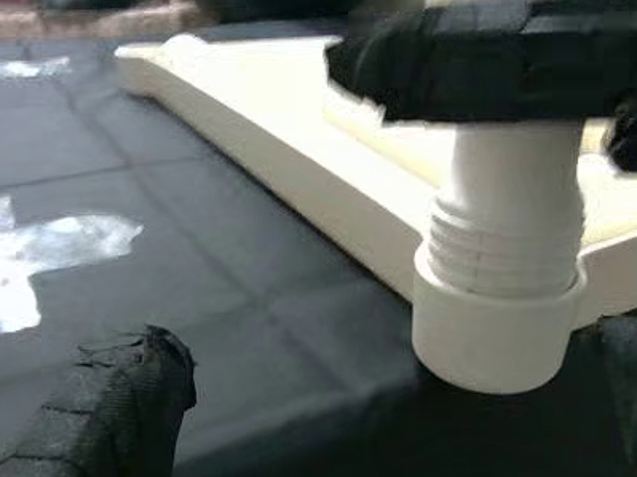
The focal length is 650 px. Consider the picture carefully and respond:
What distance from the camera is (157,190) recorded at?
39.1cm

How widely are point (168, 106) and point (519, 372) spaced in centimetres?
42.5

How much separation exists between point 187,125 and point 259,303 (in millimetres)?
279

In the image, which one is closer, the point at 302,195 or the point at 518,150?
the point at 518,150

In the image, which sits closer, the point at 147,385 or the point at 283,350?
the point at 147,385

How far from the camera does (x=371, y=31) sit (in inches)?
6.47

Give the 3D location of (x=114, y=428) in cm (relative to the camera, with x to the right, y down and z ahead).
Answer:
(-2.3, 2.2, 7.4)

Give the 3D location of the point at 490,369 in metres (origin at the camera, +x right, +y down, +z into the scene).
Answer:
(0.060, 0.045, 0.219)

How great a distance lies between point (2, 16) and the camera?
1.196 metres

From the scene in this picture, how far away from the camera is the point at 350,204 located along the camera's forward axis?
0.308 metres

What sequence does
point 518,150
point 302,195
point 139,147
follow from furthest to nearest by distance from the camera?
1. point 139,147
2. point 302,195
3. point 518,150

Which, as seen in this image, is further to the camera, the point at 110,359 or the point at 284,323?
the point at 284,323

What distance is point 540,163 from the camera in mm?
186

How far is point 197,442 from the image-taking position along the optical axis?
0.198 meters

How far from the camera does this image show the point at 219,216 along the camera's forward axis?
1.183 feet

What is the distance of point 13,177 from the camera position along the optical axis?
410 mm

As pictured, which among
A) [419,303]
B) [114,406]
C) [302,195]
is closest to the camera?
[114,406]

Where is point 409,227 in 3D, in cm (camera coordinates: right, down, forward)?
(3.8, -0.4, 26.7)

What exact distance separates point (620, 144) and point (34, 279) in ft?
0.795

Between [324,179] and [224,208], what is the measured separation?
0.233 ft

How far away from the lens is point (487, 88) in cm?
15.3

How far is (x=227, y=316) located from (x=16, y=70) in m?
0.538

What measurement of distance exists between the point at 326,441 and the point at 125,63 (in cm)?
49.3
